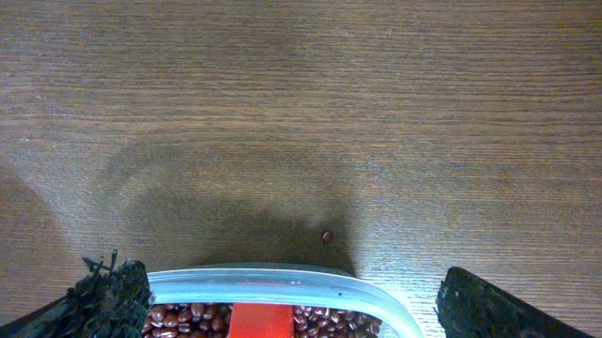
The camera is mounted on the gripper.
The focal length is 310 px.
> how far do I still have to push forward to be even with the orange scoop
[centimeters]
3.2 cm in the pointing direction.
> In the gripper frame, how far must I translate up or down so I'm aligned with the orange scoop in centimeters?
Roughly 5.8 cm down.
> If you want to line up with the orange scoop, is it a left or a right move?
From what I can see, left.
